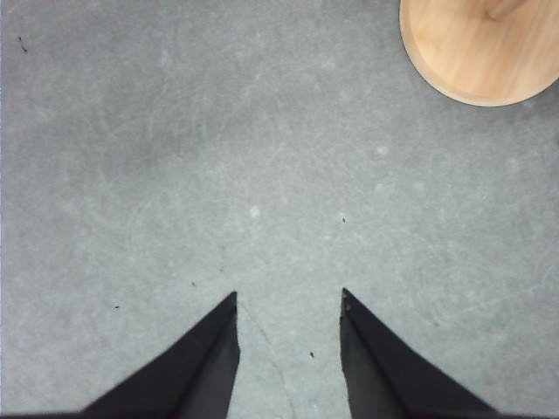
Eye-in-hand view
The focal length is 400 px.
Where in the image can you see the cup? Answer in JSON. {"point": null}
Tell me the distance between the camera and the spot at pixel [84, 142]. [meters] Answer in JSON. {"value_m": 0.361}
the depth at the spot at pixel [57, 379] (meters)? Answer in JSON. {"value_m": 0.369}
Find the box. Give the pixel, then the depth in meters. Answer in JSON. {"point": null, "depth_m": null}
